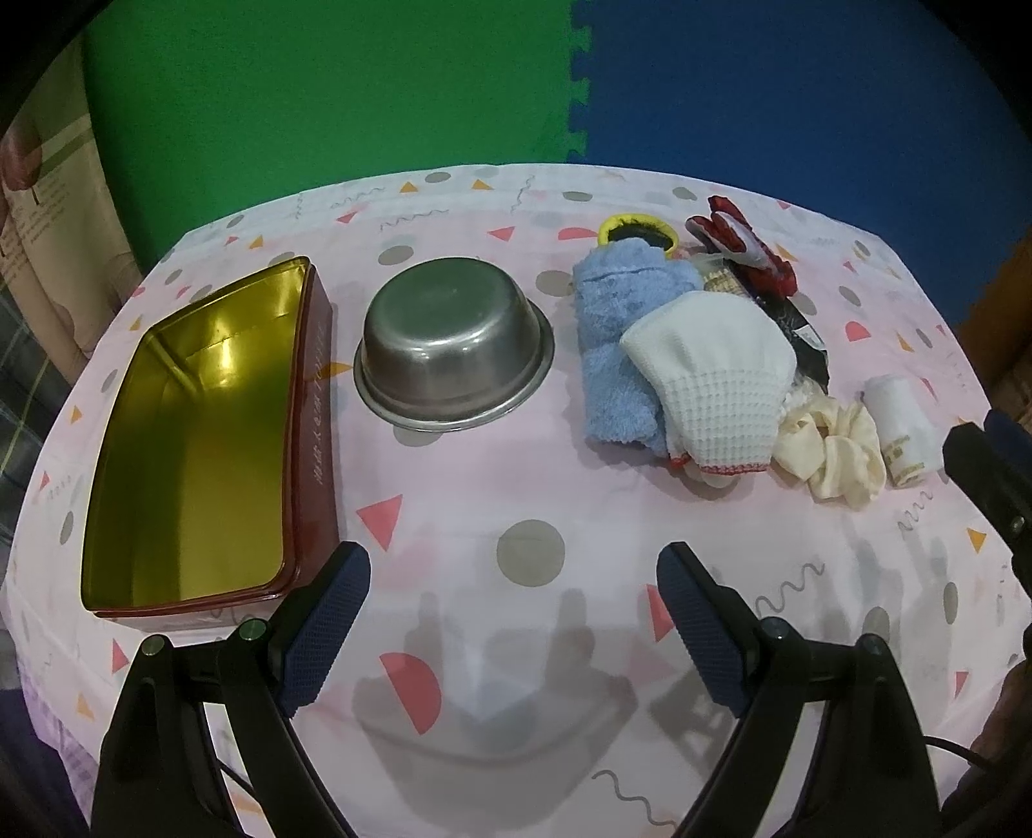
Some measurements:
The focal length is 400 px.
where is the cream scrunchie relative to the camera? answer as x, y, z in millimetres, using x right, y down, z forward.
(183, 8, 175)
